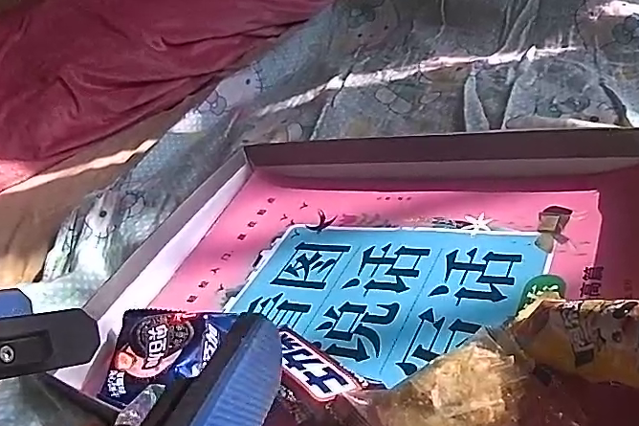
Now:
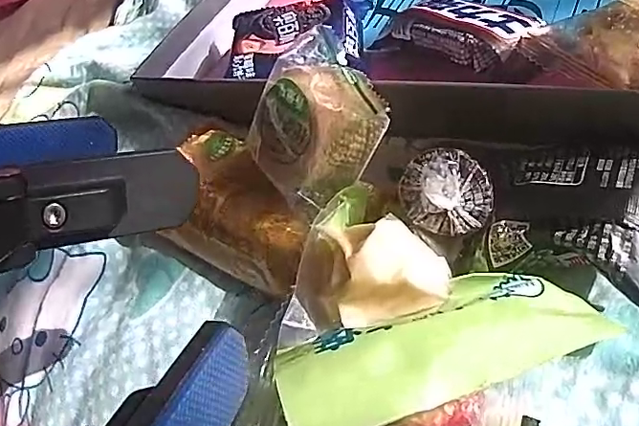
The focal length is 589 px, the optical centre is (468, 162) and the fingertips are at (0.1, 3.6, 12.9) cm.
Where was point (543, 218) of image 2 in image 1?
out of view
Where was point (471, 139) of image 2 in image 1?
out of view
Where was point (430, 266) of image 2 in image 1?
out of view
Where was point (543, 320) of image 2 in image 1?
out of view
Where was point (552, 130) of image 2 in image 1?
out of view
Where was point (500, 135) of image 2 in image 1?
out of view
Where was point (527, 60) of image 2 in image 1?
[337, 422]
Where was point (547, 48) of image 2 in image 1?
[357, 410]
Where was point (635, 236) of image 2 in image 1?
out of view
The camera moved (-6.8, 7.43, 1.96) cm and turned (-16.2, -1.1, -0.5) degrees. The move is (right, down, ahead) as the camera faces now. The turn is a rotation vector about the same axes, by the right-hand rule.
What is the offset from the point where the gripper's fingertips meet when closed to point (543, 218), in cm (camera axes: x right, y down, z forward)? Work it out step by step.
In image 1: out of view, so can't triangulate
Estimated depth: about 16.1 cm
Right of the camera = (x - centre x) * depth / focal length = (543 - 468) * 16.1 / 589 = 2.1 cm
Down from the camera = (y - centre y) * depth / focal length = (218 - 162) * 16.1 / 589 = 1.5 cm
From the fingertips = (right, down, depth) - fingertips = (2.1, 1.5, 16.1) - (0.1, 3.6, 12.9) = (2.0, -2.1, 3.2) cm
Would closing now pinch that exact spot? no
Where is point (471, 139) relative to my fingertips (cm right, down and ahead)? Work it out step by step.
In image 1: out of view, so can't triangulate
Estimated depth: about 19.6 cm
Right of the camera = (x - centre x) * depth / focal length = (471 - 468) * 19.6 / 589 = 0.1 cm
Down from the camera = (y - centre y) * depth / focal length = (139 - 162) * 19.6 / 589 = -0.8 cm
From the fingertips = (right, down, depth) - fingertips = (0.1, -0.8, 19.6) - (0.1, 3.6, 12.9) = (0.0, -4.4, 6.7) cm
Would closing now pinch that exact spot? no
